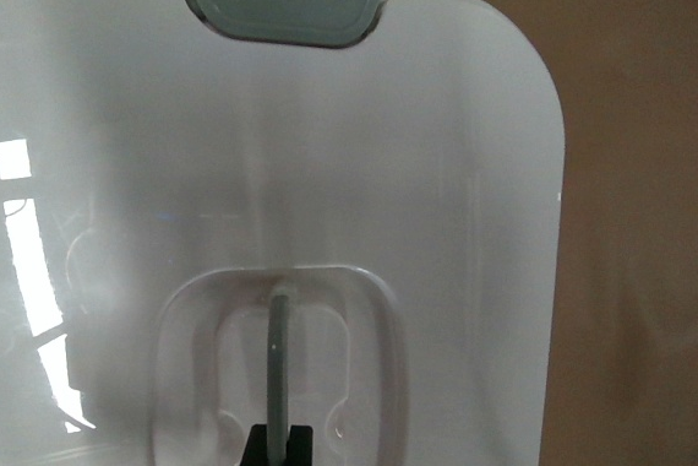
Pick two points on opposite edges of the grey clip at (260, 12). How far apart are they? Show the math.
Real span ~ 6.6 cm
Edge pixels: (194, 12), (379, 12)
Apparent span = 379 - 194 = 185 px
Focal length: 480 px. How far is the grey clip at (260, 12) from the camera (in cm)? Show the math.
Depth = focal length * real span / apparent span = 480 * 6.6 / 185 = 17.1 cm
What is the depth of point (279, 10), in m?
0.168
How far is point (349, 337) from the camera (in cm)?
19.8
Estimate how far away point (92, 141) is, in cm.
16.1
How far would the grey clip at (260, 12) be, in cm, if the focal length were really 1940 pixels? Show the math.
Depth = focal length * real span / apparent span = 1940 * 6.6 / 185 = 69.2 cm
